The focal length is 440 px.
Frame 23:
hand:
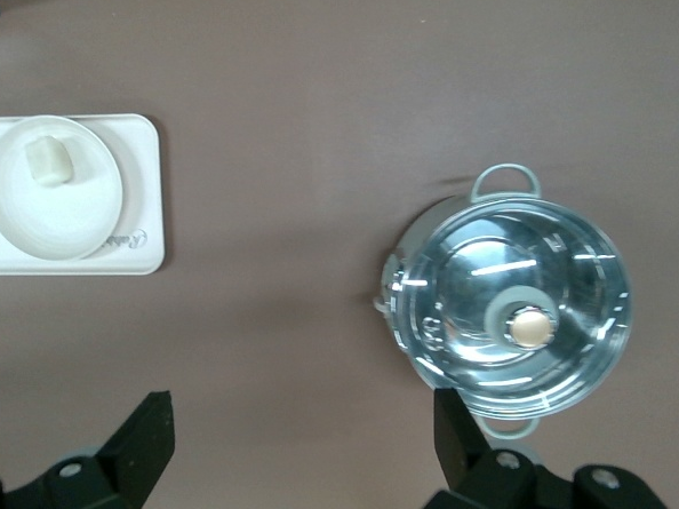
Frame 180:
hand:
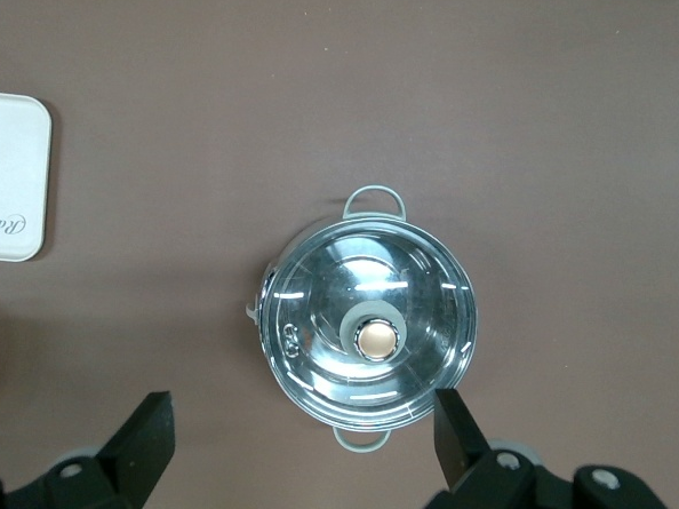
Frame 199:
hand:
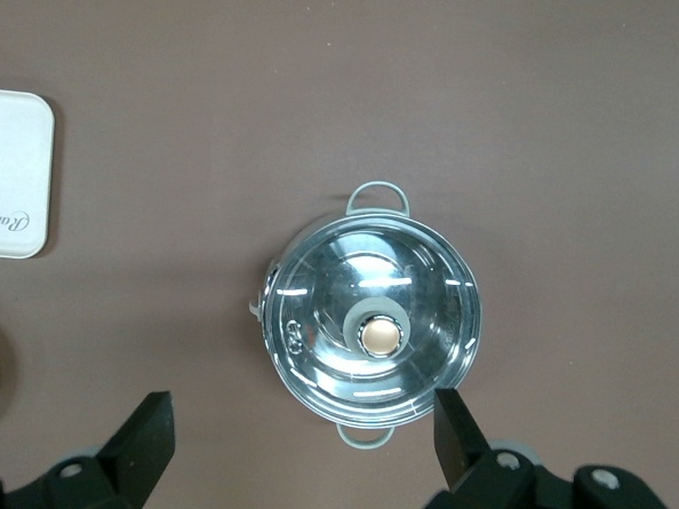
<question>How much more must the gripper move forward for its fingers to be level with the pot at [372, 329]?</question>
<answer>~270 mm</answer>
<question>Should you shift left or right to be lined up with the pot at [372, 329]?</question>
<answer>Right</answer>
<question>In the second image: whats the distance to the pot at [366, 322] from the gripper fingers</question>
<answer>~284 mm</answer>
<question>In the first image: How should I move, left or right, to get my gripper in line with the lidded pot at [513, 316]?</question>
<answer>Right</answer>
